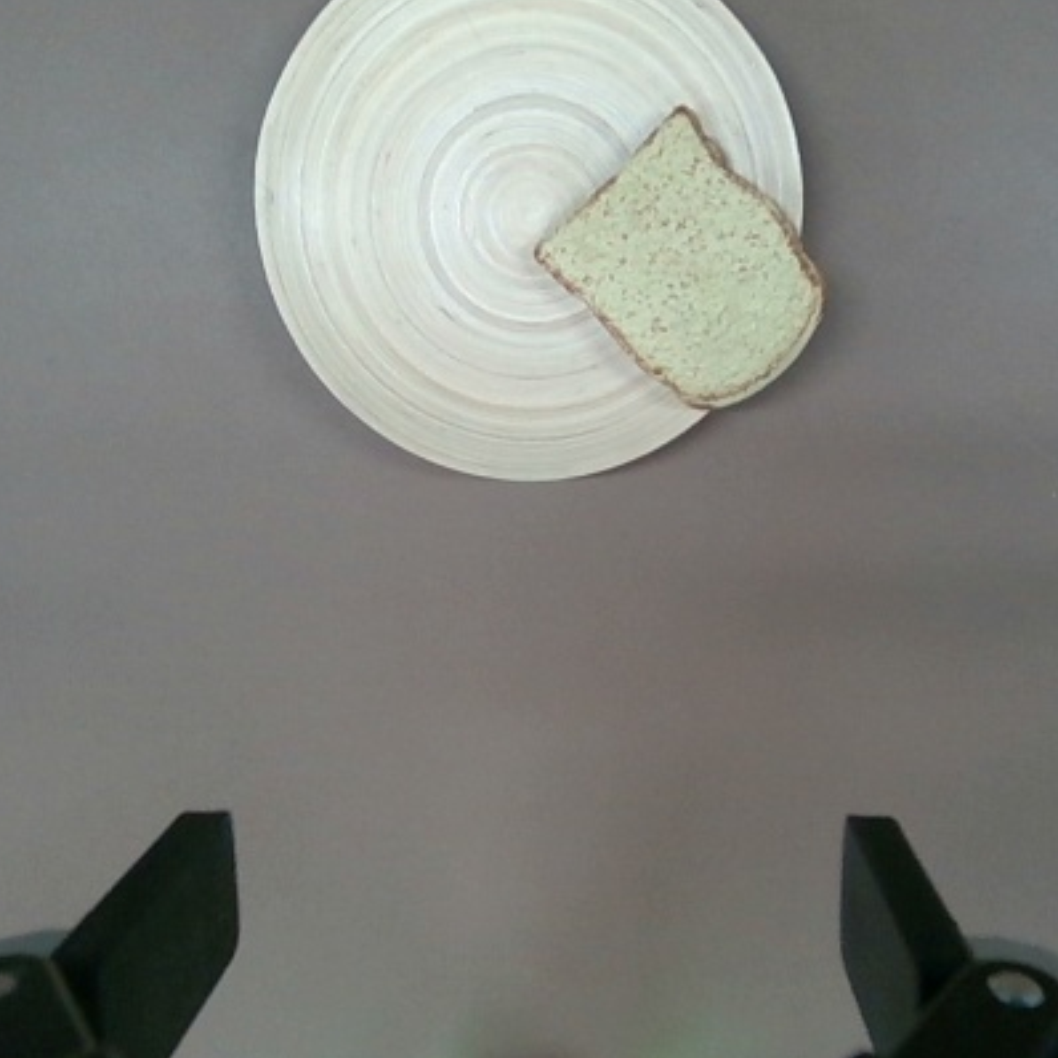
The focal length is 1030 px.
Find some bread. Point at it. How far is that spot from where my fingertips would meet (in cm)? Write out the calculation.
Where the fingertips would meet: at (539, 876), depth ≈ 16.4 cm
Bread: at (681, 256), depth ≈ 56.2 cm
Ahead = object depth - fingertip depth = 56.2 - 16.4 = 39.8 cm
Right of the fingertips ≈ 5.3 cm
Down from the fingertips ≈ -18.8 cm
Total distance = √(ahead² + right² + down²) = √(39.8² + 5.3² + (-18.8)²) = 44.3 cm
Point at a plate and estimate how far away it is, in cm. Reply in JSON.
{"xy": [503, 57], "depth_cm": 57.2}
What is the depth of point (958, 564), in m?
0.633
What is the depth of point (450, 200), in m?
0.594
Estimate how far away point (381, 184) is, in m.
0.586
